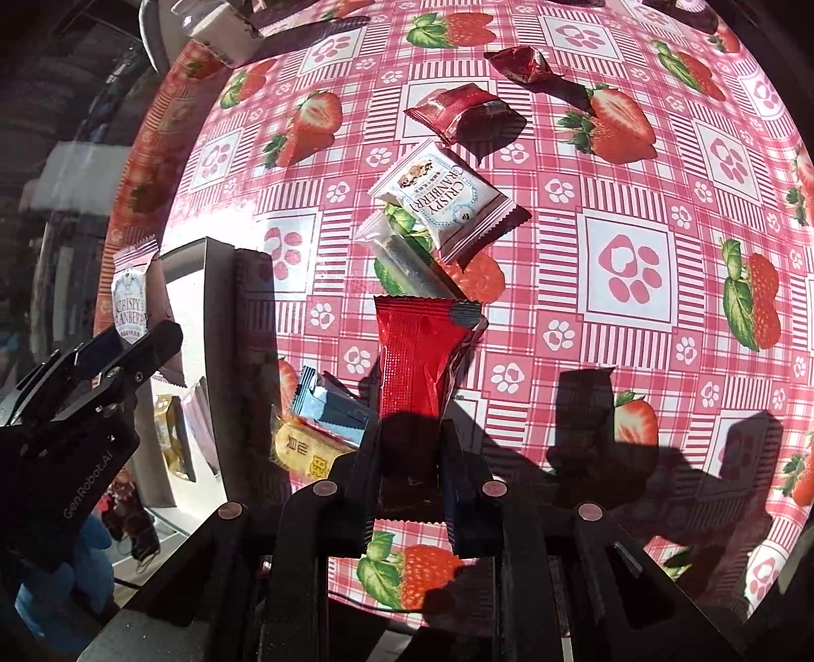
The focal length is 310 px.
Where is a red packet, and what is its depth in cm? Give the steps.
Position in the image: (422, 334)
Opposite edges: (427, 298), (435, 474)
Size in the image = sqrt((435 - 427)**2 + (474 - 298)**2) = 176 px
Real size ~ 5.9 cm
Depth = focal length * real size / size in the image = 310 * 5.9 / 176 = 10.4 cm
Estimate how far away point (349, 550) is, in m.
0.061
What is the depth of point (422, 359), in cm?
10.1
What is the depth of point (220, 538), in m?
0.051
